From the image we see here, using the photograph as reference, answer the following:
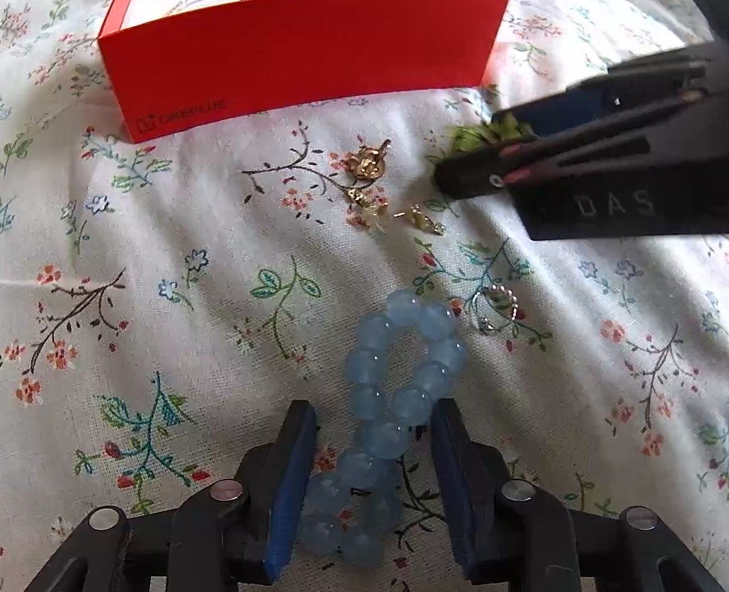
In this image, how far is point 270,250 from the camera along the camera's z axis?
13.9 centimetres

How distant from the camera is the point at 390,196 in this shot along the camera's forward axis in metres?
0.15

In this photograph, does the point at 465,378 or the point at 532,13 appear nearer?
the point at 465,378

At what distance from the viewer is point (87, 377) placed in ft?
0.35

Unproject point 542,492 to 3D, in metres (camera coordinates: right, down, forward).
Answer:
(0.036, 0.040, 0.071)

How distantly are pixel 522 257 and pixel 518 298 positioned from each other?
1.9cm

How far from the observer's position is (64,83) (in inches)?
6.66

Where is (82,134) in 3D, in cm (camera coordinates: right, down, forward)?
(-13.5, -7.7, 15.0)

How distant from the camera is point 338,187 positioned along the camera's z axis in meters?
0.15

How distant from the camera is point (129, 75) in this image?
0.13 metres

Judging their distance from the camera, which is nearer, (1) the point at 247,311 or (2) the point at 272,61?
(1) the point at 247,311

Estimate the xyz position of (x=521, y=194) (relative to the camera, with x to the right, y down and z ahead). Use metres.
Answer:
(0.040, -0.026, 0.097)

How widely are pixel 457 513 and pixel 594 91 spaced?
162 mm

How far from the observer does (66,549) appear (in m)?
0.05

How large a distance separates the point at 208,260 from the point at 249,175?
0.04m

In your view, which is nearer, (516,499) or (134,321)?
(516,499)

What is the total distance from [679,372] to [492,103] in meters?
0.16

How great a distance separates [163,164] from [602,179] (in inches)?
6.26

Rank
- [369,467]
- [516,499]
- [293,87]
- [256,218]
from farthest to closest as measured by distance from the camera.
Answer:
[293,87] > [256,218] > [369,467] > [516,499]

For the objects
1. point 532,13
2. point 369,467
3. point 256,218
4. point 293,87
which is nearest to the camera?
point 369,467

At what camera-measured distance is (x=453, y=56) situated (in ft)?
0.57

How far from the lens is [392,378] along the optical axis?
0.12 meters

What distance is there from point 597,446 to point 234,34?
200 mm
